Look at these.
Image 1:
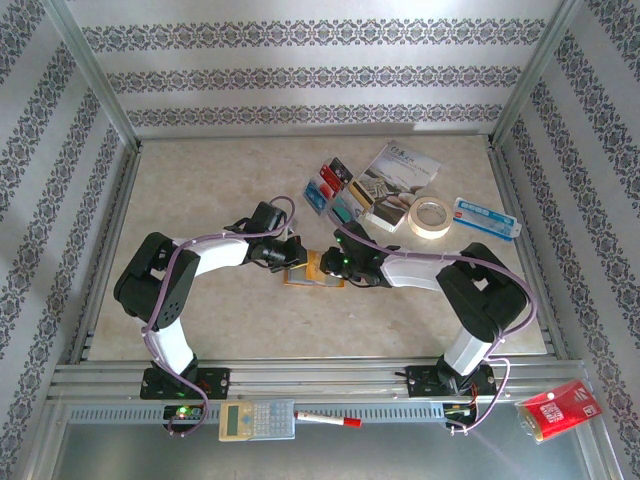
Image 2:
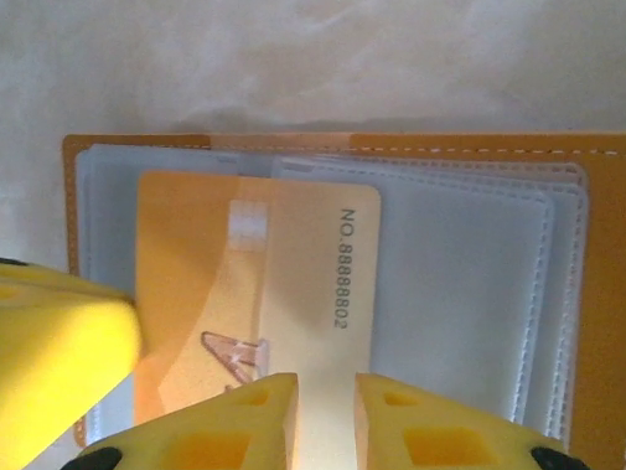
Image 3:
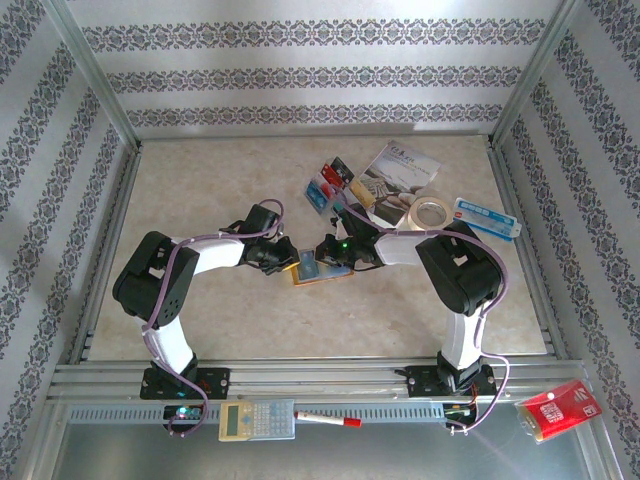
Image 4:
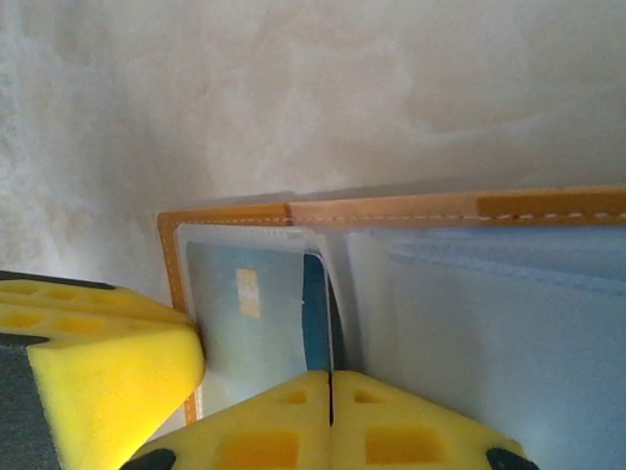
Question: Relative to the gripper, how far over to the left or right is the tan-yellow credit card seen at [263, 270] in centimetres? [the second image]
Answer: 1.4 cm to the left

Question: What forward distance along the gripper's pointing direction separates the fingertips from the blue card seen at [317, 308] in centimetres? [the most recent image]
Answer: 1.0 cm

